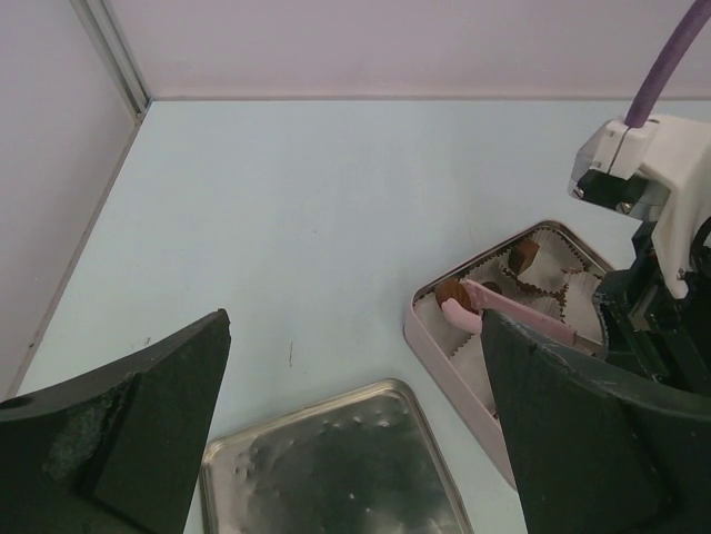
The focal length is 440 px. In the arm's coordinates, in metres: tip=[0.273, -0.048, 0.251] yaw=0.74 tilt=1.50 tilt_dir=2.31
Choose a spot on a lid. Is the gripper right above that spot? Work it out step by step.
Lid: pixel (334, 468)
Where the gripper would land: (364, 468)
Error right in the picture ≈ -0.023 m
Error up in the picture ≈ -0.001 m
Picture right, in the arm's axes = (cos(yaw), sin(yaw)) = (cos(0.74), sin(0.74)) = (0.738, 0.674)
Picture up, in the arm's axes = (-sin(yaw), cos(yaw)) = (-0.674, 0.738)
Move = error right × picture right + error up × picture up = -0.023 × (0.738, 0.674) + (-0.001) × (-0.674, 0.738) = (-0.016, -0.016) m
Goal = tip + move = (0.273, -0.048) + (-0.016, -0.016) = (0.257, -0.064) m
Length of the move = √((-0.016)² + (-0.016)²) = 0.023 m
Lined up (within 0.02 m)? 0.023 ≥ 0.02, so no
